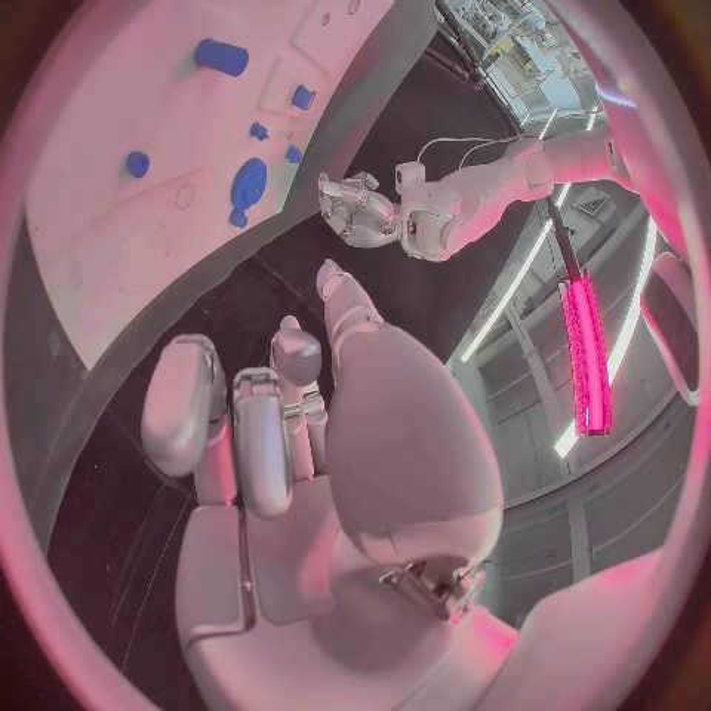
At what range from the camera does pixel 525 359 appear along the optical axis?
2.051 metres

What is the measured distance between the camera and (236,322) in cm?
68.3

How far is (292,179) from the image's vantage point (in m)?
0.320

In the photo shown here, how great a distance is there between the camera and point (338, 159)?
17.82 inches

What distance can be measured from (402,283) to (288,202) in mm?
858

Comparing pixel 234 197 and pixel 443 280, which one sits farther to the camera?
pixel 443 280

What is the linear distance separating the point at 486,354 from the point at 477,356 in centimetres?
14.5

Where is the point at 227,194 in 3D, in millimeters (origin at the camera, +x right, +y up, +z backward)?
(-147, 156, -185)

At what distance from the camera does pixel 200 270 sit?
8.82 inches

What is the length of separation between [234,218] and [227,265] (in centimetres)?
9.5

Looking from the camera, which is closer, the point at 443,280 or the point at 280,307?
the point at 280,307

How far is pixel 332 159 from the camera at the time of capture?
41.8 cm

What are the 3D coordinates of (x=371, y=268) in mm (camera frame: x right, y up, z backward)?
(125, 385, -1067)

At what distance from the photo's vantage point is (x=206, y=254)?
0.216 meters

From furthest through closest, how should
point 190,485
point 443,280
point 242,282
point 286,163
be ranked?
point 443,280
point 242,282
point 190,485
point 286,163

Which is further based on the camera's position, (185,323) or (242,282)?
(242,282)

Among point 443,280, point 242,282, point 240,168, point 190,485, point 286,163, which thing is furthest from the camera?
point 443,280

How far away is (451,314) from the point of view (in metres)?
1.167

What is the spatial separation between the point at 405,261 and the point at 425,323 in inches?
13.41

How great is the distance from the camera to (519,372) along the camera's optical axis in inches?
81.90

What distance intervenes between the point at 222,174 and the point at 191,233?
6.3 centimetres

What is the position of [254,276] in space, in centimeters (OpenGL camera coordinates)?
(-38.7, 25.9, -73.9)

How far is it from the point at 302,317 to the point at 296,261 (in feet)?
0.731
